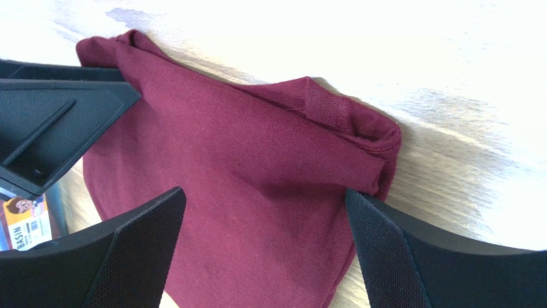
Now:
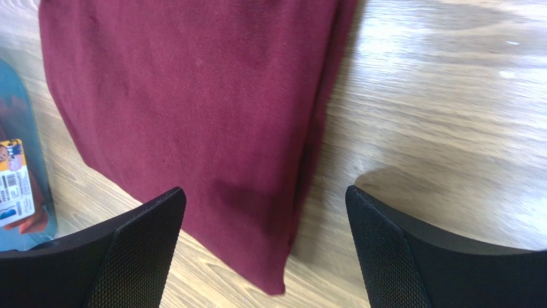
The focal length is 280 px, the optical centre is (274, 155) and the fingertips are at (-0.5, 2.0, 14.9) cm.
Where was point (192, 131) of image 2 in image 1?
[221, 263]
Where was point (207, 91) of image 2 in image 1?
[238, 240]
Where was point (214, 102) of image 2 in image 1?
[243, 251]
